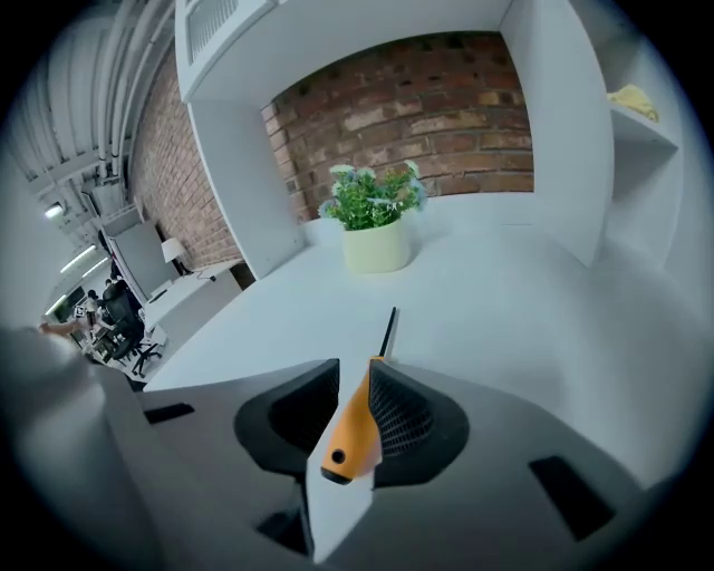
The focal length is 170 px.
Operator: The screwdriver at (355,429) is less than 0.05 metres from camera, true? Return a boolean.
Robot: False
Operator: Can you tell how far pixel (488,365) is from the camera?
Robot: 0.111 metres
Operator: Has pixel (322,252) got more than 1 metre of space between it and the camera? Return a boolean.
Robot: False
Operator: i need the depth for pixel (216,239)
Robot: 0.905 metres
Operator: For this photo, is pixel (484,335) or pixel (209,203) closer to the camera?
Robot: Pixel (484,335)
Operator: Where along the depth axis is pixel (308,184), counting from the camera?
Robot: 0.536 metres
